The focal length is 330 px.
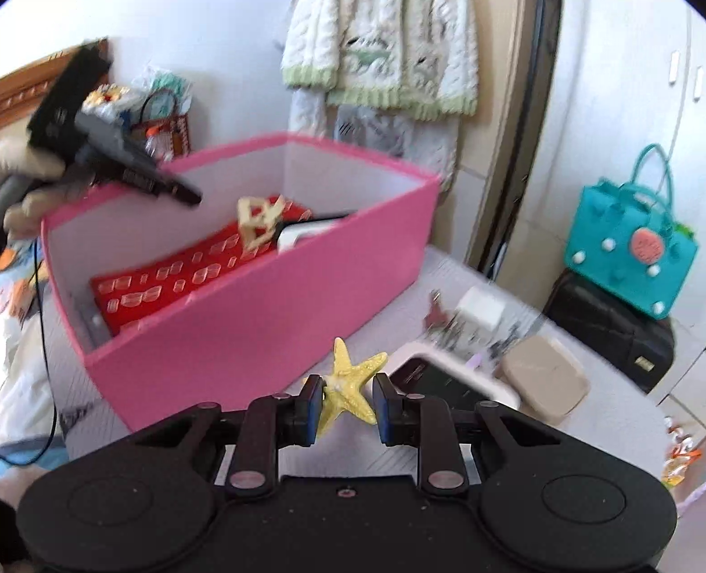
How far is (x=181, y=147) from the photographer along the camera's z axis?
3.093 feet

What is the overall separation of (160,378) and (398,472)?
14.7 cm

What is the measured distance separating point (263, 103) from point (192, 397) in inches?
55.76

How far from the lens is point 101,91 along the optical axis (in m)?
0.719

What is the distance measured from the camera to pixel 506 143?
969mm

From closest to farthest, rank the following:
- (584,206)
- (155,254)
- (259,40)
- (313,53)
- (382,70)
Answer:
(155,254) < (584,206) < (313,53) < (382,70) < (259,40)

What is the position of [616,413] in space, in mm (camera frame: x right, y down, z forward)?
(242, 110, 219)

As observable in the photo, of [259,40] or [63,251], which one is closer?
[63,251]

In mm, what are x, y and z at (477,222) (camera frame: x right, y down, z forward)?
(447, -233, 1141)

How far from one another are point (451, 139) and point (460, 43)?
0.350 meters

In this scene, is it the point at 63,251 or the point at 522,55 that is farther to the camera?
the point at 522,55

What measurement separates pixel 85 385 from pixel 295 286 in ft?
0.645

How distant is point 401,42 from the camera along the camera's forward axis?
0.707m

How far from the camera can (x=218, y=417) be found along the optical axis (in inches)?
3.16

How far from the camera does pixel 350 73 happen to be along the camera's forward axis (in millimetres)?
725

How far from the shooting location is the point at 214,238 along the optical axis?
0.346m

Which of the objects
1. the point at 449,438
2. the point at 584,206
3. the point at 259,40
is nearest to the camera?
the point at 449,438

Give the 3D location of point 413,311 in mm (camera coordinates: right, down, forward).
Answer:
(55, 23, 303)

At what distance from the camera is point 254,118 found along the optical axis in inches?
49.86

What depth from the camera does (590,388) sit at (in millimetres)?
242

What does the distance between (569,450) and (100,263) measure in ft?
1.152

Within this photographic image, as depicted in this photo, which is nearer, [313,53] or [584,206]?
[584,206]

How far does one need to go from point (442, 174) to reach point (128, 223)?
103.6 cm
